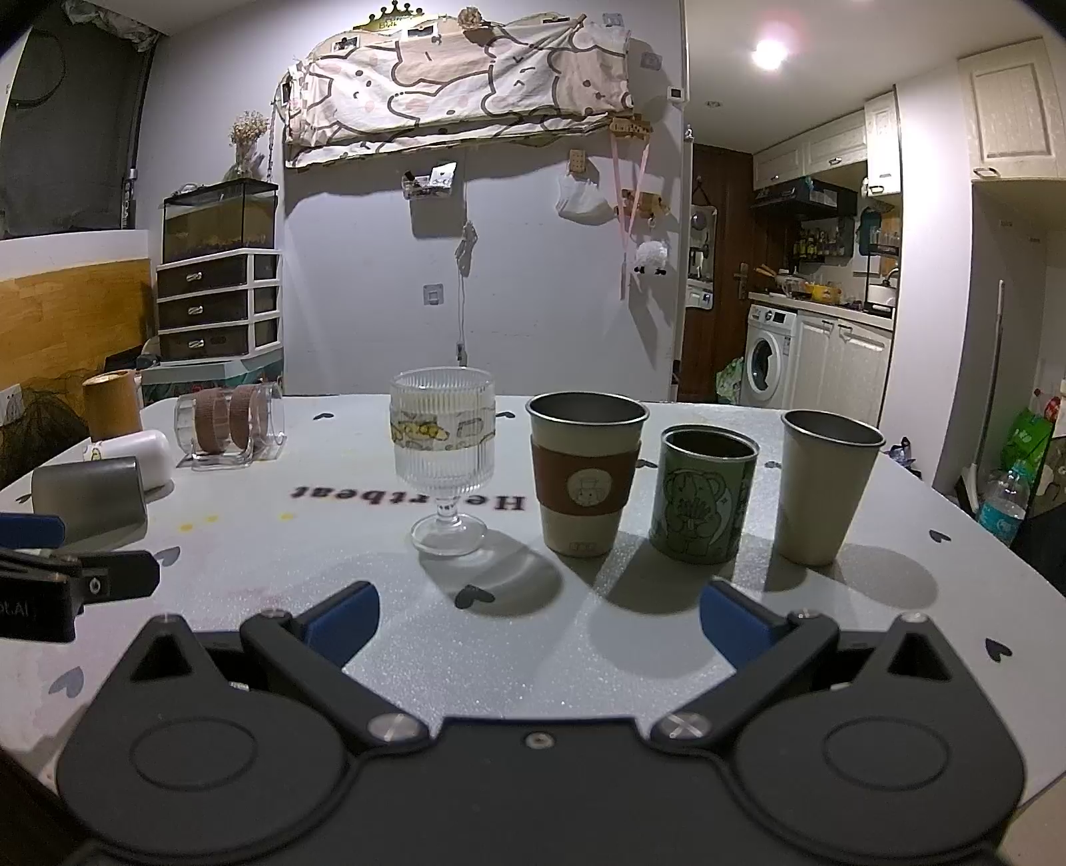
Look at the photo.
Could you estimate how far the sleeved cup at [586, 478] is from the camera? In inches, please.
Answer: Roughly 12.6 in from the viewpoint.
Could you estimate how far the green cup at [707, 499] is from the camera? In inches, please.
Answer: Roughly 12.9 in from the viewpoint.
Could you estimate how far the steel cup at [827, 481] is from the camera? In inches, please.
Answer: Roughly 12.1 in from the viewpoint.
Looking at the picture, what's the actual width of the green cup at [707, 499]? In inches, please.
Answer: The green cup at [707, 499]: about 2.7 in.
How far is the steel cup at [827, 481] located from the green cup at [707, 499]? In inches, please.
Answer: About 3.6 in.
